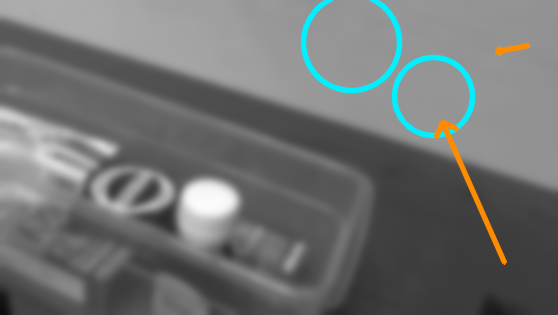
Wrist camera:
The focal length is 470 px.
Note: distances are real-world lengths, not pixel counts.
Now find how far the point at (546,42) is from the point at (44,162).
0.509 meters.

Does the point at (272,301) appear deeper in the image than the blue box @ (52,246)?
Nope.

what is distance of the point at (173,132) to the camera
0.345 meters.

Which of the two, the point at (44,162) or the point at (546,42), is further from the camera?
The point at (546,42).

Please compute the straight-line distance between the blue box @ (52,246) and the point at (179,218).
0.091 meters.

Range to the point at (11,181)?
0.239 meters.

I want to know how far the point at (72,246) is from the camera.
0.254 meters.

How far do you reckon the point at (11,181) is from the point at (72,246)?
0.048 meters.

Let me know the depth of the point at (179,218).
0.230 meters.

